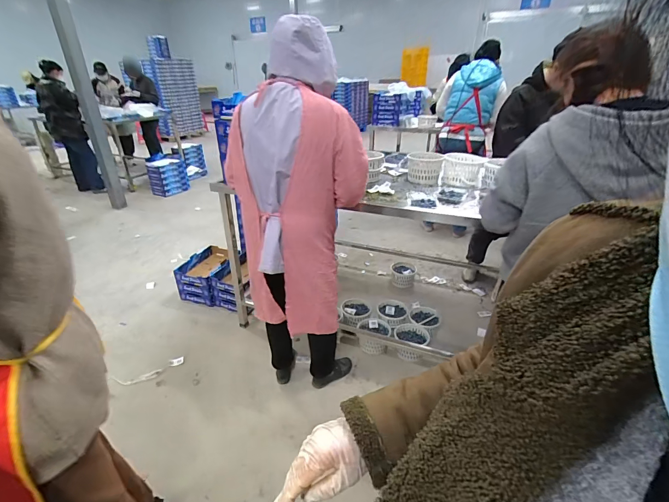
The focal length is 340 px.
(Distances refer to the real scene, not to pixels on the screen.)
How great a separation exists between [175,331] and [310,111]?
1.451m

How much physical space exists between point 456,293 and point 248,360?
1319 mm

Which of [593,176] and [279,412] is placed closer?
[593,176]

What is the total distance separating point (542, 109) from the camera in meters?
1.687

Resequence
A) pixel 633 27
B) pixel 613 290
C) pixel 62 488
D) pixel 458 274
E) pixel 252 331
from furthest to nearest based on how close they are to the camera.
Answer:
pixel 458 274 > pixel 252 331 > pixel 633 27 > pixel 62 488 > pixel 613 290

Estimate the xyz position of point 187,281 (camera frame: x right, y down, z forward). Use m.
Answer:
(-0.870, 0.183, 1.961)

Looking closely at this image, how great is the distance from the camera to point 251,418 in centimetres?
138.1

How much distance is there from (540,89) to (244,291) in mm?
1768

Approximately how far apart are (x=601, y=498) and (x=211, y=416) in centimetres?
145.7

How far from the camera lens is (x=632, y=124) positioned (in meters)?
0.727

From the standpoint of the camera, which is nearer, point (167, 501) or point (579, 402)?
point (579, 402)

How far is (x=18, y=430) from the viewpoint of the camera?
1.675 ft

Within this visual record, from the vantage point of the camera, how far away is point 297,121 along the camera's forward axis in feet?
3.380

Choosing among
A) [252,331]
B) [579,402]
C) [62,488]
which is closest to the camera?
[579,402]

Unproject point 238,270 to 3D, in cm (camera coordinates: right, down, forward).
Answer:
(-57.8, 11.9, 199.6)

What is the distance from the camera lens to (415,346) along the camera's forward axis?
61.35 inches

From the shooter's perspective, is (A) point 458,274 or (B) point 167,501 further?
(A) point 458,274

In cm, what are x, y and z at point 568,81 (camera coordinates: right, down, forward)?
(55.4, -40.3, 83.7)

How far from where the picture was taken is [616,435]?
0.165 meters

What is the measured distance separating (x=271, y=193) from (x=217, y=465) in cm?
100.6

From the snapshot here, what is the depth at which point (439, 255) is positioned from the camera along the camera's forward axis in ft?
8.472

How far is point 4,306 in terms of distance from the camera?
18.51 inches

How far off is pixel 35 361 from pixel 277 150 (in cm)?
78.7
